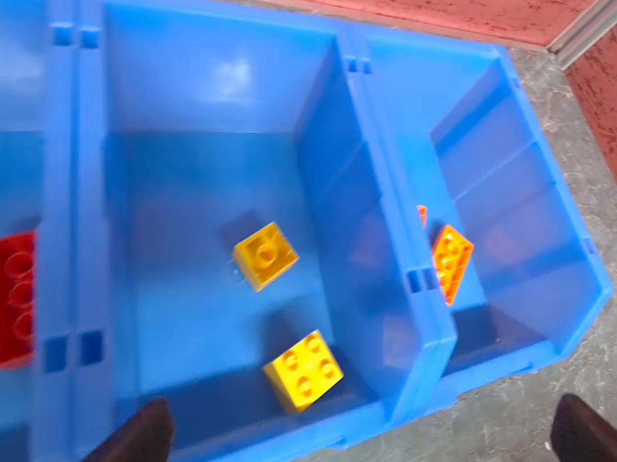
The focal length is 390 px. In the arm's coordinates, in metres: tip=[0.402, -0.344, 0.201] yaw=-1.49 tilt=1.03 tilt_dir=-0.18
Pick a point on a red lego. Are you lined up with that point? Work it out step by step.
Red lego: at (11, 251)
Spot straight below the gripper: (239, 429)
Gap right in the image ≈ -0.137 m
Gap up in the image ≈ 0.079 m
Image right, in the arm's axes = (cos(yaw), sin(yaw)) = (cos(-1.49), sin(-1.49)) = (0.081, -0.997)
Image up, in the arm's axes = (-sin(yaw), cos(yaw)) = (0.997, 0.081)
Move = gap right × image right + gap up × image up = -0.137 × (0.081, -0.997) + 0.079 × (0.997, 0.081) = (0.068, 0.143) m
Goal = tip + move = (0.402, -0.344) + (0.068, 0.143) = (0.470, -0.201) m
Distance to move = √(0.068² + 0.143²) = 0.158 m
Lined up (within 0.02 m)? 0.158 ≥ 0.02, so no
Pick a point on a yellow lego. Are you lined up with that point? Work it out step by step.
Yellow lego: at (303, 374)
Spot straight below the gripper: (239, 429)
Gap right in the image ≈ 0.026 m
Gap up in the image ≈ 0.026 m
Image right, in the arm's axes = (cos(yaw), sin(yaw)) = (cos(-1.49), sin(-1.49)) = (0.081, -0.997)
Image up, in the arm's axes = (-sin(yaw), cos(yaw)) = (0.997, 0.081)
Move = gap right × image right + gap up × image up = 0.026 × (0.081, -0.997) + 0.026 × (0.997, 0.081) = (0.028, -0.024) m
Goal = tip + move = (0.402, -0.344) + (0.028, -0.024) = (0.430, -0.368) m
Distance to move = √(0.028² + (-0.024)²) = 0.037 m
Lined up (within 0.02 m)? 0.037 ≥ 0.02, so no
